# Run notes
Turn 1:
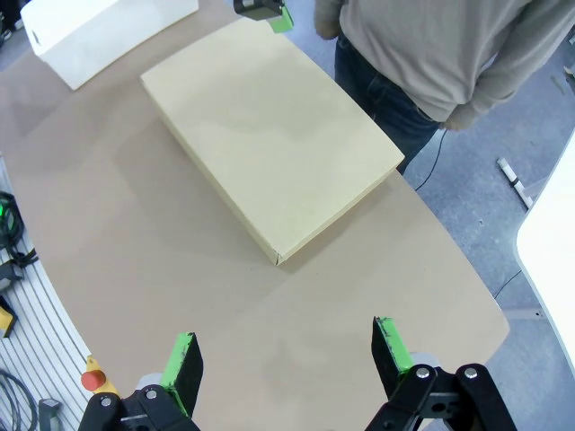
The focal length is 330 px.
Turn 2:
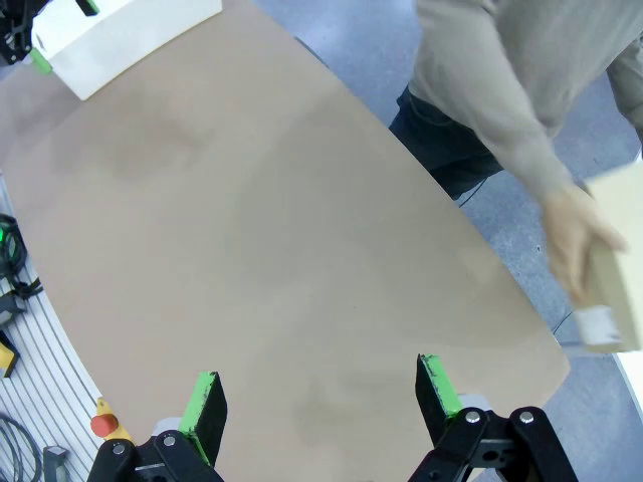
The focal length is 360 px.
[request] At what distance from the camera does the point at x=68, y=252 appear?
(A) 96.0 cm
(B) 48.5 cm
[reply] B
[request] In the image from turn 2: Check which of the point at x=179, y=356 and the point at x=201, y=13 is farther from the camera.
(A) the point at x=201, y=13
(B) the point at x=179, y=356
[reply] A
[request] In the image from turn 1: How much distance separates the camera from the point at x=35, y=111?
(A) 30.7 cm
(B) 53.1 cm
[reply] B
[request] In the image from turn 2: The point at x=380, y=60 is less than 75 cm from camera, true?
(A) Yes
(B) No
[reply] B
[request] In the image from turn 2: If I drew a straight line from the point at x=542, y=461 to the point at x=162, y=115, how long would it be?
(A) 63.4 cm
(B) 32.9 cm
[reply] A
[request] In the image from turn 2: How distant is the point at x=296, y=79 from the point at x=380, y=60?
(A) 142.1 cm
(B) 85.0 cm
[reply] A
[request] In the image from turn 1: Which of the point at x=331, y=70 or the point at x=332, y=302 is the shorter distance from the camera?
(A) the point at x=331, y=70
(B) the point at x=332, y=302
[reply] B
